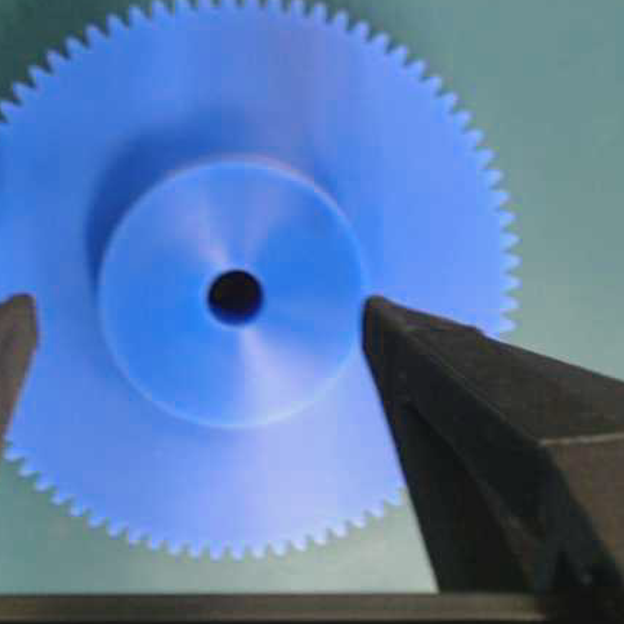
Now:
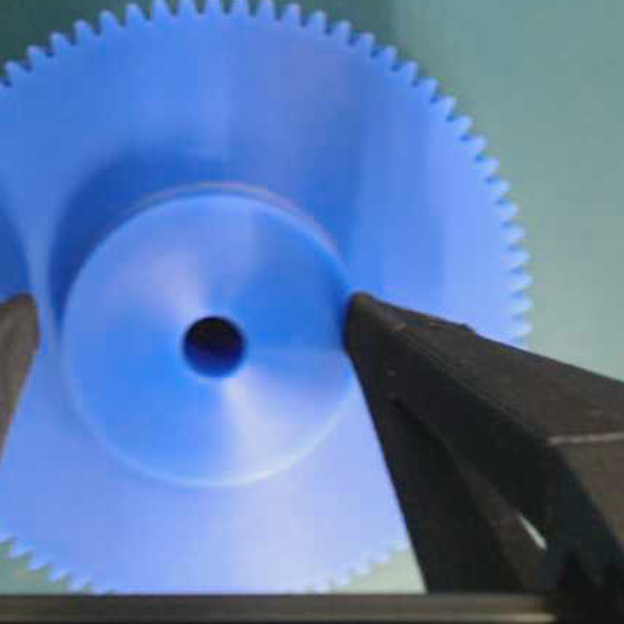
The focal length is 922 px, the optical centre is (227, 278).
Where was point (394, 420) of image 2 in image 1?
on the gripper
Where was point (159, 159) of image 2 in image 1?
[186, 134]
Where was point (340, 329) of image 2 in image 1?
moved
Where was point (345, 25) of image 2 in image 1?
[343, 14]
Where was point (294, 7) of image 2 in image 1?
[298, 1]
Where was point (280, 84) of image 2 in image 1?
[292, 67]
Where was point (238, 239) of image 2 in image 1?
[258, 200]
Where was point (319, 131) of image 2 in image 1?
[327, 108]
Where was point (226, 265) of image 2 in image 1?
[248, 224]
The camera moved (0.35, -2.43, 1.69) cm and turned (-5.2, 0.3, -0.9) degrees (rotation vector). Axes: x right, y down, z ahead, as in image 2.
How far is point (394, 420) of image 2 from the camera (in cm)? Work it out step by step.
In image 1: it moves with the camera, so can't triangulate
Depth ≈ 14.5 cm
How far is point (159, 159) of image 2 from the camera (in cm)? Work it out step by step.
In image 1: (186, 134)
Lens distortion: small
Corrected for the turn = (186, 134) rotated by (5.2, -0.3, 0.9) degrees = (183, 46)
Shift in y = 46 − 159 = -113 px
Pixels from centre = 46 − 278 = -232 px
Depth = (focal length × move down − pixels from centre × move ahead) ÷ shift = (922 × (-2.43) − (-232) × 1.69) ÷ (-113) = (-2240.46 − (-392.08)) ÷ (-113) = -1848.38 ÷ (-113) = 16.4 cm
